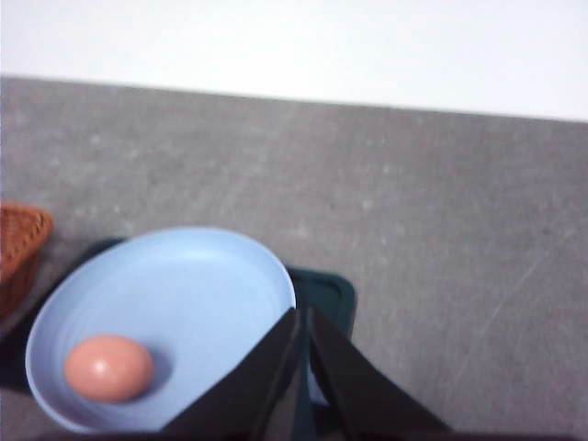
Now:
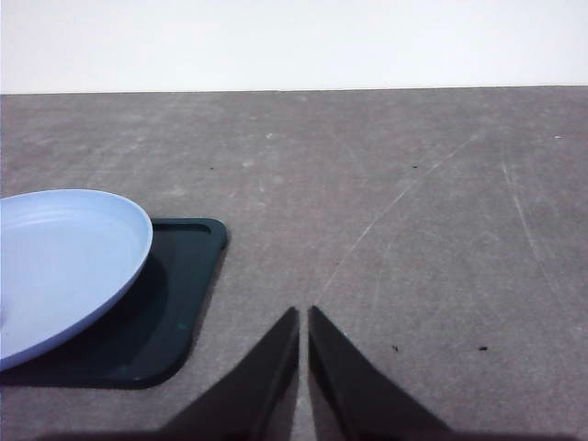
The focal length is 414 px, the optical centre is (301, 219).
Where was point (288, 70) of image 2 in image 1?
[407, 88]
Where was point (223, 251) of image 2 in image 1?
[352, 315]
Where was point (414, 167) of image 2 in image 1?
[545, 233]
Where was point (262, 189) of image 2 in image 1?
[384, 241]
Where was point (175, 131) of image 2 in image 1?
[293, 153]
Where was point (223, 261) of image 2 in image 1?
[353, 328]
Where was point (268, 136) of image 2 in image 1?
[386, 169]
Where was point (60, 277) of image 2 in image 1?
[211, 326]
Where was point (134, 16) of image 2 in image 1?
[261, 25]
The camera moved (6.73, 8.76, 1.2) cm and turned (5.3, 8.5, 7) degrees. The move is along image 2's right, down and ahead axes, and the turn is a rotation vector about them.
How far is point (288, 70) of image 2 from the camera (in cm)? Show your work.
Match in image 1: (407, 88)
Lens distortion: small
With the camera's turn undone = (407, 88) rotated by (-5.3, -8.5, -7) degrees = (328, 124)
Disparity in y = 124 - 70 = 54 px
Pixels from centre = 124 - 219 = -95 px
Depth = (focal length * move down - pixels from centre * move ahead) / disparity = (414 * 8.76 - (-95) * 1.2) / 54 = (3626.64 - (-114)) / 54 = 3740.64 / 54 = 69.3 cm
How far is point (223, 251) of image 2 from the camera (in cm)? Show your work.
Match in image 1: (352, 315)
Lens distortion: small
With the camera's turn undone = (352, 315) rotated by (-5.3, -8.5, -7) degrees = (305, 352)
Disparity in y = 352 - 251 = 101 px
Pixels from centre = 352 - 219 = 133 px
Depth = (focal length * move down - pixels from centre * move ahead) / disparity = (414 * 8.76 - 133 * 1.2) / 101 = (3626.64 - 159.6) / 101 = 3467.04 / 101 = 34.3 cm
